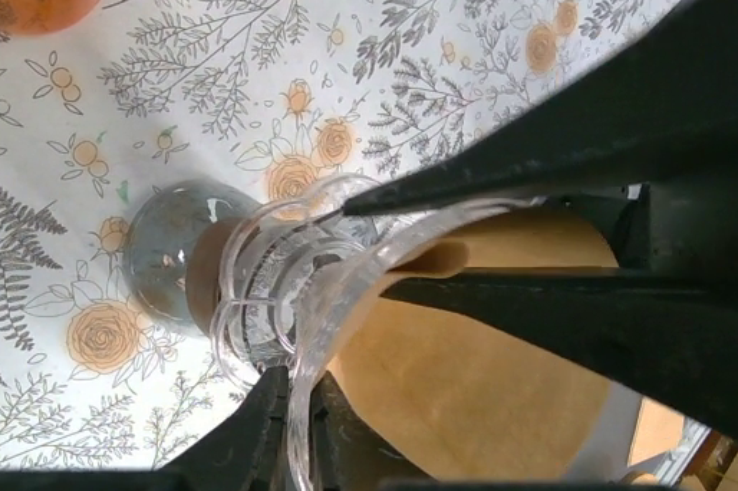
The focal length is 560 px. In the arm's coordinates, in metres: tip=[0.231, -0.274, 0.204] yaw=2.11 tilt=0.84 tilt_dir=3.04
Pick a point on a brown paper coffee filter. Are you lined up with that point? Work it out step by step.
Brown paper coffee filter: pixel (470, 401)
Spot straight below the gripper: (105, 274)
Offset right in the image: about 0.055 m
Offset up in the image: about -0.014 m
Image right, in the arm's axes = (cos(yaw), sin(yaw)) = (cos(2.11), sin(2.11)) = (-0.513, 0.858)
Image up, in the arm's axes = (-sin(yaw), cos(yaw)) = (-0.858, -0.513)
Move = offset right * image right + offset up * image up = 0.055 * (-0.513, 0.858) + (-0.014) * (-0.858, -0.513) = (-0.016, 0.054) m
New position = tip + move = (0.231, -0.274) + (-0.016, 0.054) = (0.215, -0.220) m
Distance to move = sqrt((-0.016)^2 + 0.054^2) = 0.056 m
Lined up (within 0.02 m)? 0.056 >= 0.02, so no
